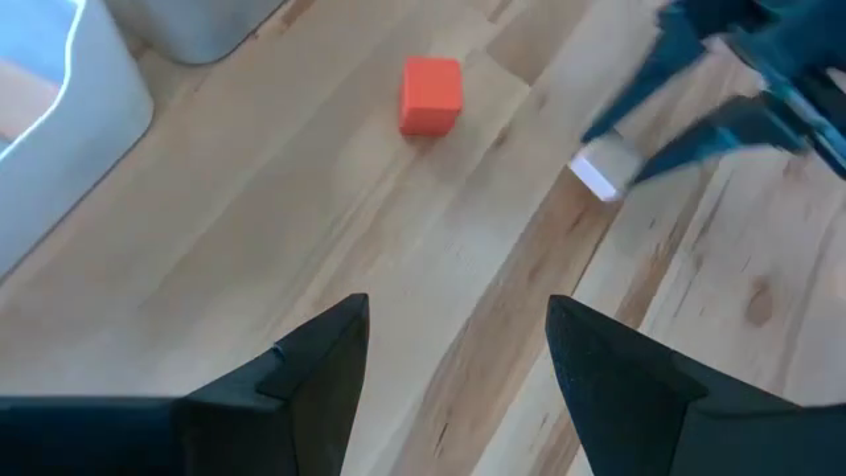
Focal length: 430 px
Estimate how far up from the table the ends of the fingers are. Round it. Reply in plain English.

The drop is 5 inches.

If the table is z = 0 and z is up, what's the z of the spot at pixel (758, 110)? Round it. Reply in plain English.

It's 3 inches up.

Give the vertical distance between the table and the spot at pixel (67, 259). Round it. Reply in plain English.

Its height is 0 inches.

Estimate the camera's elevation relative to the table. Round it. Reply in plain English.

The camera is at 9 inches.

